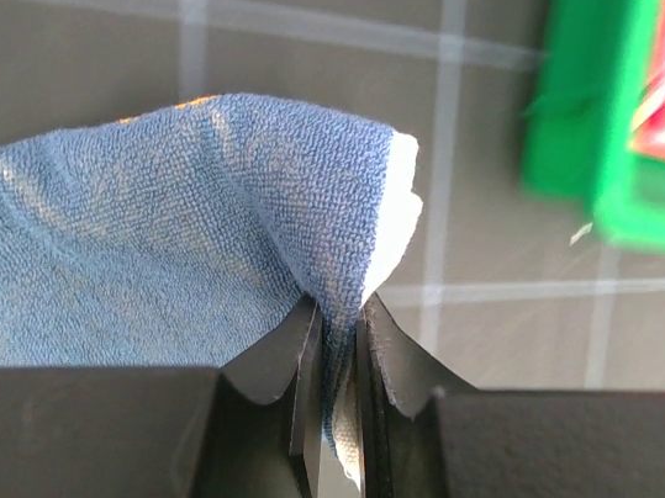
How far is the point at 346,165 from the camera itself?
0.387 ft

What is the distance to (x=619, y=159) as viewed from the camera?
0.16 meters

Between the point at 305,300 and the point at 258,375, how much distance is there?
4.9cm

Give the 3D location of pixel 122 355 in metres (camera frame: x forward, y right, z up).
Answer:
(0.158, -0.067, -0.034)

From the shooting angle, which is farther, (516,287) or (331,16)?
(516,287)

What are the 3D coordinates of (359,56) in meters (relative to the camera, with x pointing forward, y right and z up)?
(0.191, 0.011, 0.077)

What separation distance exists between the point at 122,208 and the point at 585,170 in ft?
0.54

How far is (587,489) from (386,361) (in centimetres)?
5.9

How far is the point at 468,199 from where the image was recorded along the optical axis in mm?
218

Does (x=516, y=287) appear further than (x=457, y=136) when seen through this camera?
Yes

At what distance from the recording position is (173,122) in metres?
0.14

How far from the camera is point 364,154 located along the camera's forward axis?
0.387 feet

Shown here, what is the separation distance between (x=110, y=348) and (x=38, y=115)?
0.265 ft

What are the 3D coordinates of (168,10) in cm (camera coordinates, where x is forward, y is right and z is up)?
(16.8, -5.7, 8.3)

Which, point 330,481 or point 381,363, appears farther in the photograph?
point 330,481

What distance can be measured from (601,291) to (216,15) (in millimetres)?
229

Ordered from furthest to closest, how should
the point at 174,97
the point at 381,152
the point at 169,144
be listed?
the point at 174,97, the point at 169,144, the point at 381,152

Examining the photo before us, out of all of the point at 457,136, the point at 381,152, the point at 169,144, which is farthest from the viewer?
the point at 457,136

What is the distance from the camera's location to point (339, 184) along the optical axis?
11.7 cm

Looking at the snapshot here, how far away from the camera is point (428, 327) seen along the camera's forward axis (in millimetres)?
222

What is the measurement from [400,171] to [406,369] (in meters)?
0.05

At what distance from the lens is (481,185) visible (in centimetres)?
21.9

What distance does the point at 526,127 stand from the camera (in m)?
0.22
